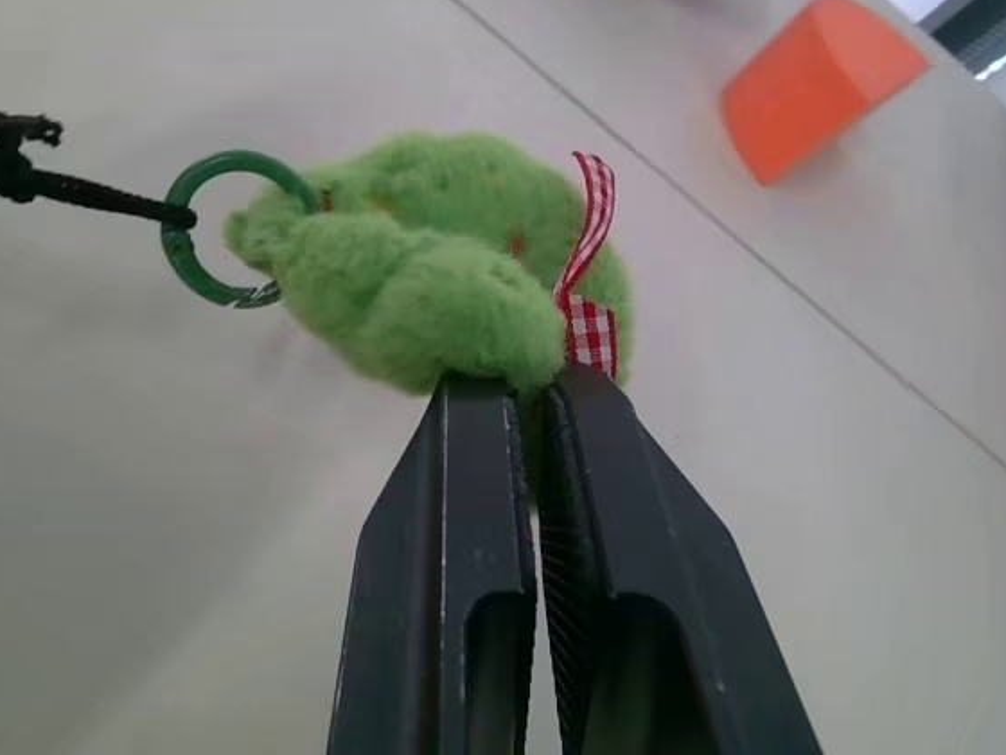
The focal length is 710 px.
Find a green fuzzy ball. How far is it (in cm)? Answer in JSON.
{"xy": [426, 270], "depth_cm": 8.9}
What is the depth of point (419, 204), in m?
0.111
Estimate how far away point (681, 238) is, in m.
0.273
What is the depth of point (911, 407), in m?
0.297
